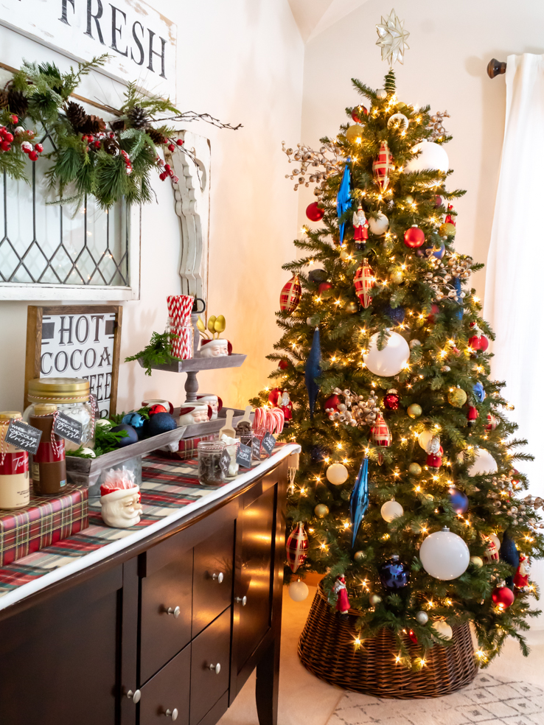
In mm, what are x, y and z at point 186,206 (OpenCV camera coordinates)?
(-282, -516, 1978)

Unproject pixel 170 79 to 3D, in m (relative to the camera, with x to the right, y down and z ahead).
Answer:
(-0.32, -0.88, 1.86)

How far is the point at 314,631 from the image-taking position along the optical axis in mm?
2331

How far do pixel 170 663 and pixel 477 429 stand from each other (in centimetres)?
136

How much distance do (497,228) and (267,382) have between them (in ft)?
4.17

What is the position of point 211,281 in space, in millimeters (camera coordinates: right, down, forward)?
(-233, -316, 2321)

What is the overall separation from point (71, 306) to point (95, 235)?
0.82 feet

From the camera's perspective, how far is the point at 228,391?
253cm

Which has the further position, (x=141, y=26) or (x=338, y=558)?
(x=338, y=558)

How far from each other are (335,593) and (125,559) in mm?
1183

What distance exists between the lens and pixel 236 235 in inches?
97.8

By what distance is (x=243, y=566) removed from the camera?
1569mm

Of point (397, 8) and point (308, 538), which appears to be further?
point (397, 8)

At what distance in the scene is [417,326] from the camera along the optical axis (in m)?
2.12

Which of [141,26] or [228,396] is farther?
[228,396]

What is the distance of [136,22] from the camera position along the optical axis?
166 cm

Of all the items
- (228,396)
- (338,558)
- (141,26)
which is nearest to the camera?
(141,26)

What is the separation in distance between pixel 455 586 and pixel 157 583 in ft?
4.24

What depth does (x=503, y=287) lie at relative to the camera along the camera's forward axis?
2.67 meters

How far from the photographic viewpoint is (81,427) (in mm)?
1168

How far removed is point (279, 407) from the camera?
2205mm

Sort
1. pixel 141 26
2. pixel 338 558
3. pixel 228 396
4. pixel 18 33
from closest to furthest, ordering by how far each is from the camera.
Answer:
pixel 18 33
pixel 141 26
pixel 338 558
pixel 228 396

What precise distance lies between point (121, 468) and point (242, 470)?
34 cm
